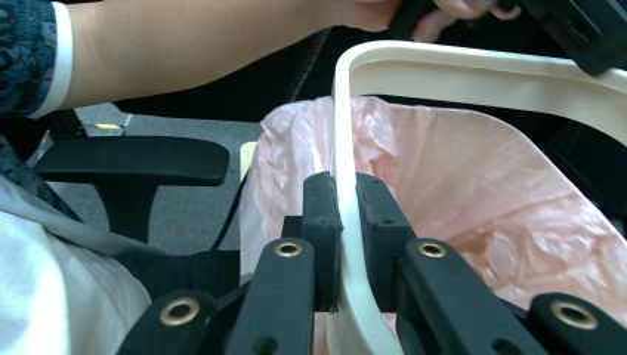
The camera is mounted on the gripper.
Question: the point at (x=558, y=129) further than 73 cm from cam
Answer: yep

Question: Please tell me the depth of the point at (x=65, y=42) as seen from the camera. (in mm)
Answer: Roughly 298 mm.

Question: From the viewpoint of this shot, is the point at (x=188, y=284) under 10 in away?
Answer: nope

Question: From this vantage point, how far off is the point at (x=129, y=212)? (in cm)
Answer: I'd estimate 50.6 cm.

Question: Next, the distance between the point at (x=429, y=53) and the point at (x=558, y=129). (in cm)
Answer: About 182.9 cm.

